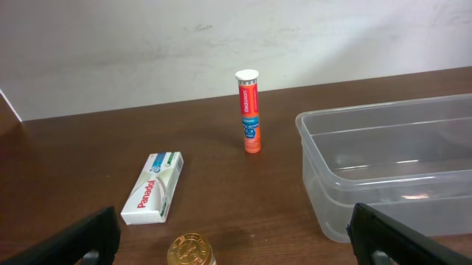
**How much is the width of the white Panadol box?**
0.054 m, roughly.

**depth of the white cap**
It's about 0.341 m away.

